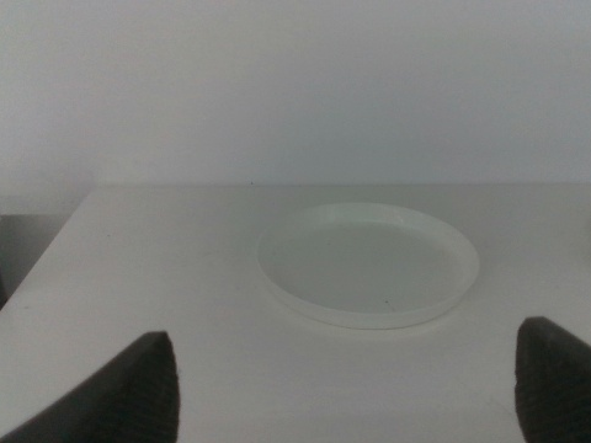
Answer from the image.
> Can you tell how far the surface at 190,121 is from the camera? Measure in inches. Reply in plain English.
Maybe 25 inches.
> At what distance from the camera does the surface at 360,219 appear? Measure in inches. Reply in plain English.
I'd say 22 inches.
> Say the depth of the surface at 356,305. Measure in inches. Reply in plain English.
I'd say 17 inches.
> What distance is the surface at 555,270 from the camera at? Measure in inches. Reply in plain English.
About 19 inches from the camera.
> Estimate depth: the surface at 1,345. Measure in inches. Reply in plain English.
Maybe 16 inches.
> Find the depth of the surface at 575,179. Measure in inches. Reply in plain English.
The camera is 25 inches from the surface at 575,179.
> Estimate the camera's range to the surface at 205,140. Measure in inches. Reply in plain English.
Around 25 inches.
